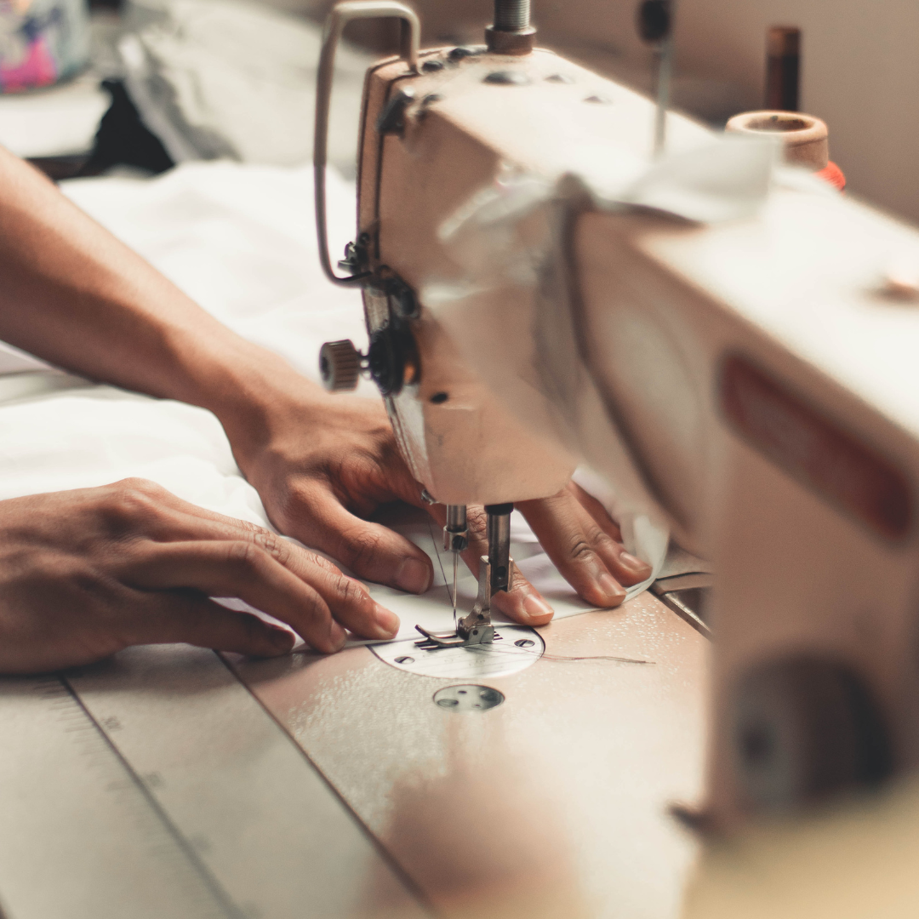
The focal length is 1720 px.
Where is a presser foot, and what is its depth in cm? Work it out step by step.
Position in the image: (472, 620)
Opposite edges: (436, 650), (513, 560)
Size in pixels = √((513 − 436)² + (650 − 560)²) = 118 px
Actual size ≈ 3.8 cm
Distance from the camera = focal length × actual size / size in pixels = 1720 × 3.8 / 118 = 55.4 cm
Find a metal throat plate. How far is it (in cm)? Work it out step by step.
Position in the image: (468, 656)
Opposite edges: (381, 659), (545, 649)
Size in pixels = √((545 − 381)² + (659 − 649)²) = 164 px
Actual size ≈ 5.2 cm
Distance from the camera = focal length × actual size / size in pixels = 1720 × 5.2 / 164 = 54.5 cm
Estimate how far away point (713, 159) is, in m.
0.408
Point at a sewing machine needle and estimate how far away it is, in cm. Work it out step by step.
Position in the image: (455, 589)
Opposite edges: (454, 630), (455, 552)
Size in pixels = √((455 − 454)² + (630 − 552)²) = 78 px
Actual size ≈ 2.6 cm
Distance from the camera = focal length × actual size / size in pixels = 1720 × 2.6 / 78 = 57.3 cm
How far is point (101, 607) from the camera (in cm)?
52.1
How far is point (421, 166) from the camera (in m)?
0.487
